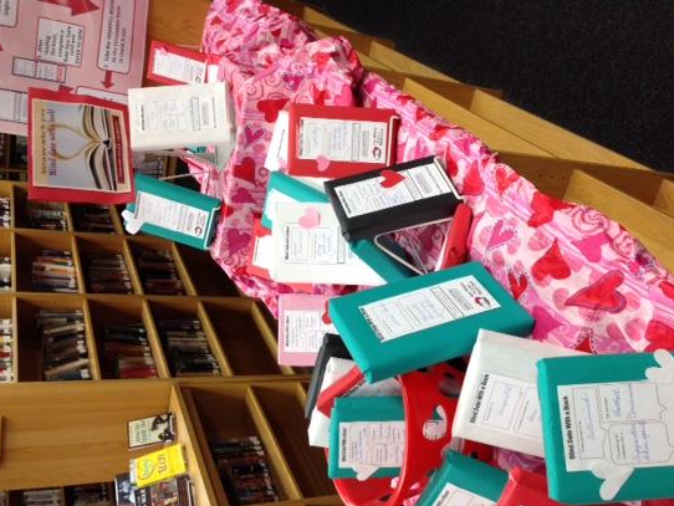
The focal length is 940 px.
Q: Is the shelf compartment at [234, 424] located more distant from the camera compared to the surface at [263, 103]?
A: yes
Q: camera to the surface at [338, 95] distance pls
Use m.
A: 2.329 m
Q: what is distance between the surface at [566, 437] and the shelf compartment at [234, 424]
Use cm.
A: 186.8 cm
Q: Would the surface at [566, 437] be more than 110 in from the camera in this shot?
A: no
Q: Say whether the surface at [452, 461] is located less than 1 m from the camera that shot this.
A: no
